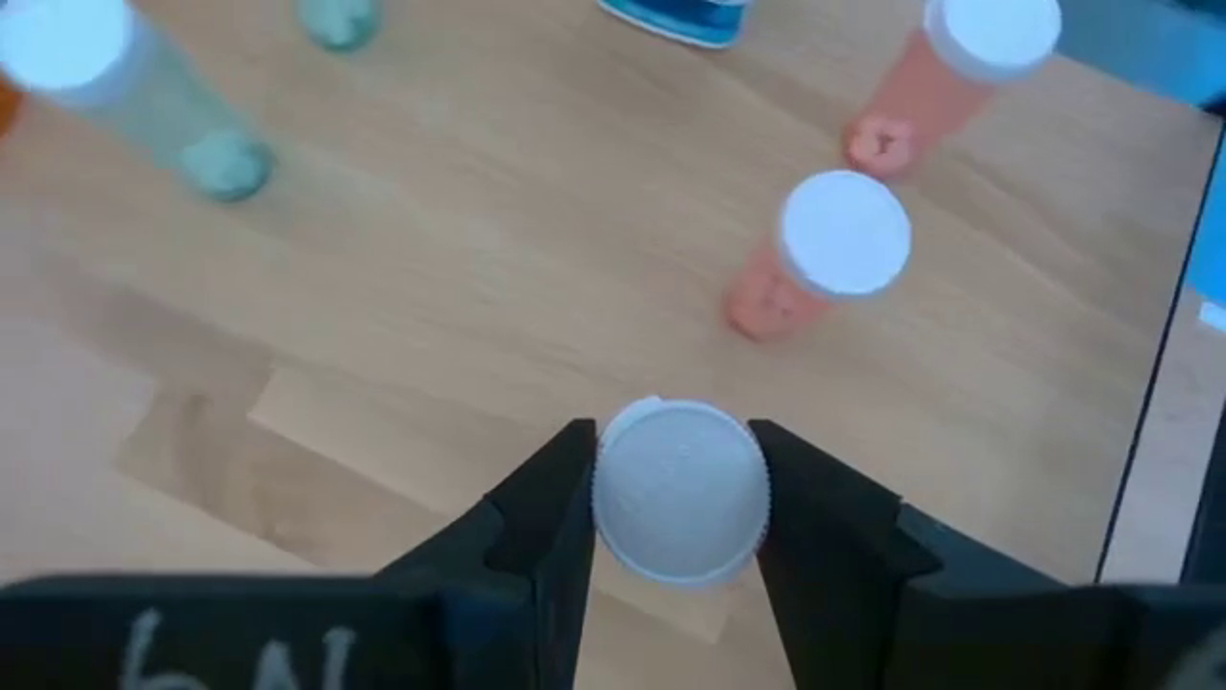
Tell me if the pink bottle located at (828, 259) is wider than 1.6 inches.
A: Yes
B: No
B
